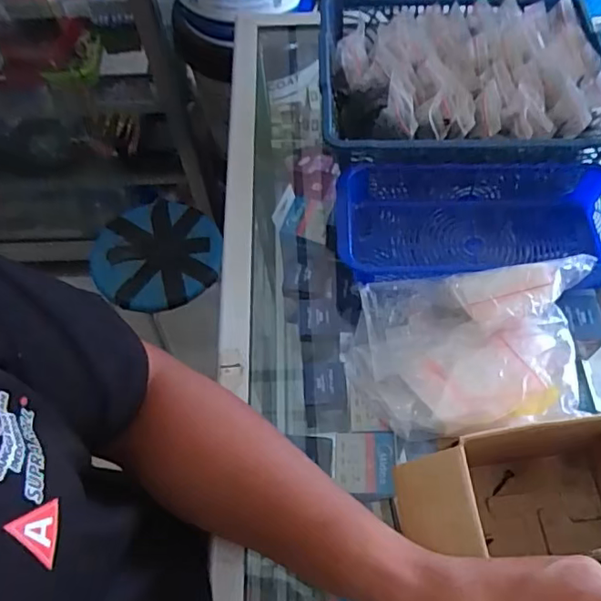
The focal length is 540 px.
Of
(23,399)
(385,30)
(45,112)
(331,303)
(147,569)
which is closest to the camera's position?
(23,399)

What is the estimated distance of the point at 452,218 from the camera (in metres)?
0.574

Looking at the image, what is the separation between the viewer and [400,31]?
610 millimetres

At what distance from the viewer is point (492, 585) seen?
0.825 ft

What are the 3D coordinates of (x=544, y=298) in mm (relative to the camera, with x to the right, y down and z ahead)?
(198, -1, 428)

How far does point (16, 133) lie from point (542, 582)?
1697mm

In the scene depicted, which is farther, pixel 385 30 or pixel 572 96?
pixel 385 30

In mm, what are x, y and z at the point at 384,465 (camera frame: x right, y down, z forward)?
(88, 172, 548)

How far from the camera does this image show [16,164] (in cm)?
168.6

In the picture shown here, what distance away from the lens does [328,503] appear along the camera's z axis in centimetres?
32.2

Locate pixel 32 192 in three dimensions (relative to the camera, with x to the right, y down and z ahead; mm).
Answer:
(-748, -298, 1617)

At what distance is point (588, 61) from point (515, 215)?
0.541 ft

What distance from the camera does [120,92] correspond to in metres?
1.722

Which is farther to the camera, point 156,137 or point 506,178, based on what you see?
point 156,137

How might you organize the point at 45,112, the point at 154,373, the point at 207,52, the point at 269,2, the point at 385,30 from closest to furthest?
the point at 154,373 < the point at 385,30 < the point at 269,2 < the point at 207,52 < the point at 45,112

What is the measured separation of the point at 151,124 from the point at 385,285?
119.7 centimetres

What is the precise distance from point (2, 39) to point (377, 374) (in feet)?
4.502

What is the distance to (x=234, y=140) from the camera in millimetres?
1181

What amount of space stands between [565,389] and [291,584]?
554 mm

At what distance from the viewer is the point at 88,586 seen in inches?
10.17

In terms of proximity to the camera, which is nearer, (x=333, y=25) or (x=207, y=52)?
(x=333, y=25)

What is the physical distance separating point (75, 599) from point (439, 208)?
0.466m

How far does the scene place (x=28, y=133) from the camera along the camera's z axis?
1.569 meters
